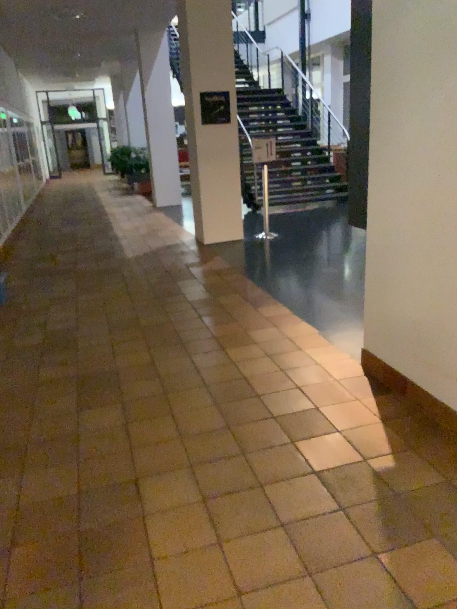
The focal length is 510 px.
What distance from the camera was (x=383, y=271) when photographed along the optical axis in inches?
114

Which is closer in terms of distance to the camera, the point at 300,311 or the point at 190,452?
the point at 190,452

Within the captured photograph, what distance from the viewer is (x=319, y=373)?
3.15 m

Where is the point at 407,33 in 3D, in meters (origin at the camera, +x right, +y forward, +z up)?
(0.84, 2.39, 1.24)

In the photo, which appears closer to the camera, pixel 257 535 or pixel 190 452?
pixel 257 535

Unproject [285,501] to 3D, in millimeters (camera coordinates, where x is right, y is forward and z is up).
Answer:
(237, 2076, -831)

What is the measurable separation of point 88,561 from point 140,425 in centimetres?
90

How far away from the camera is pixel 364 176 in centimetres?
292

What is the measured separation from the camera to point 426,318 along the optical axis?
2.55 m

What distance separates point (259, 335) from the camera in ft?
12.5

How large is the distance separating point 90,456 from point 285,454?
0.94 metres

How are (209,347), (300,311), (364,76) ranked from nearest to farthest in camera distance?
(364,76) → (209,347) → (300,311)

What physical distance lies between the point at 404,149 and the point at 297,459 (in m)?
1.58

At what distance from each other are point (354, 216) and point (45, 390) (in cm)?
219

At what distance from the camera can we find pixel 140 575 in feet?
5.81

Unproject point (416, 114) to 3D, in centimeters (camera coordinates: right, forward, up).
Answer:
(89, 239, 86)

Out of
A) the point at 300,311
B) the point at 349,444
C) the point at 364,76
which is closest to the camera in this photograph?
the point at 349,444

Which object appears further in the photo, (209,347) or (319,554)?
(209,347)

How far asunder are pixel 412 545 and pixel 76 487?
1391 mm

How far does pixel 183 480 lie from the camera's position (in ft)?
7.39

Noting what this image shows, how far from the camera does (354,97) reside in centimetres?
291

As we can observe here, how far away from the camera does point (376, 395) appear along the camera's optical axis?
113 inches

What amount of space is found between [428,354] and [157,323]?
2.25 metres
